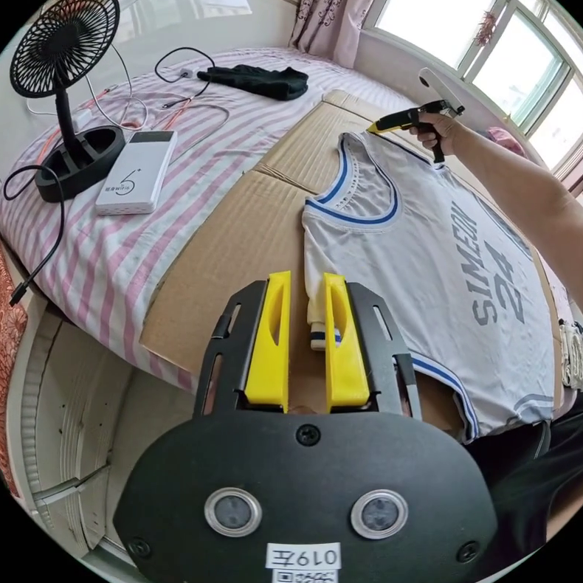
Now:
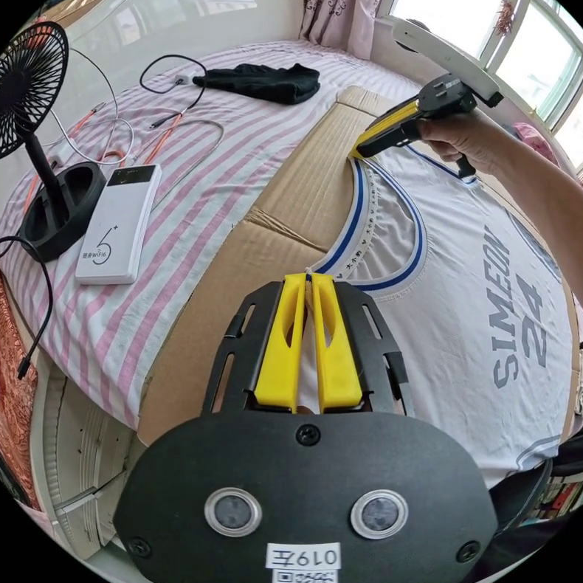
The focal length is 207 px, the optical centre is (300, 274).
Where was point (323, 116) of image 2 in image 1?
[311, 111]
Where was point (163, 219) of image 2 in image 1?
[180, 170]
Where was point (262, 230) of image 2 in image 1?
[266, 177]
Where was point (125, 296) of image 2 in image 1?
[144, 221]
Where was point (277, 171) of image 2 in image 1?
[275, 144]
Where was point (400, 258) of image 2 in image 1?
[379, 207]
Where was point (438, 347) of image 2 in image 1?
[417, 272]
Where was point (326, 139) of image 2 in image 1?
[314, 125]
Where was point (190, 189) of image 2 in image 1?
[203, 151]
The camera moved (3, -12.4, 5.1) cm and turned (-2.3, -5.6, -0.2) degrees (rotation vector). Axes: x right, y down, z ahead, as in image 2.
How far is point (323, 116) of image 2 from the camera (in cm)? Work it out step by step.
In image 1: (311, 111)
Lens distortion: too large to triangulate
Depth by eye ≈ 50.3 cm
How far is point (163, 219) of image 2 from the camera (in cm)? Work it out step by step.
In image 1: (180, 170)
Lens distortion: too large to triangulate
Depth by eye ≈ 29.7 cm
